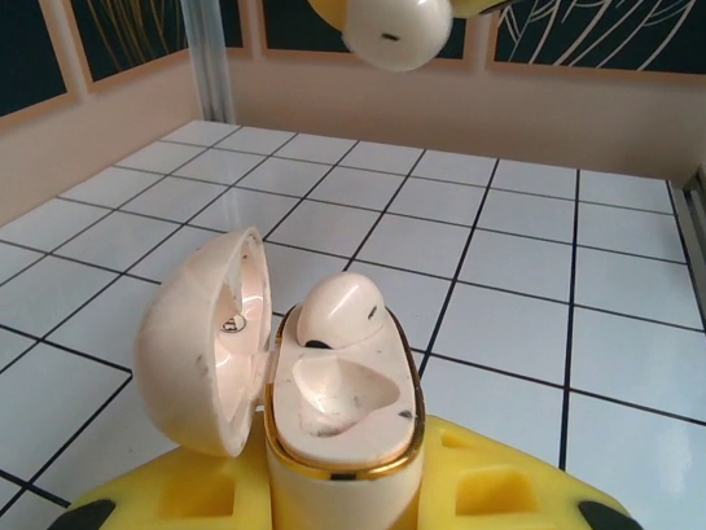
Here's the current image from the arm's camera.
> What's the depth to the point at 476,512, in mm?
73 millimeters
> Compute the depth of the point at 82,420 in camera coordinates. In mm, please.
345 millimeters
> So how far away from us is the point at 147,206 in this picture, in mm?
598 millimeters
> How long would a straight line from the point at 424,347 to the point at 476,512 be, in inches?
13 inches
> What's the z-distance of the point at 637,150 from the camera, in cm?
69 centimeters
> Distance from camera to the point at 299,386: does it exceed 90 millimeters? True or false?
False
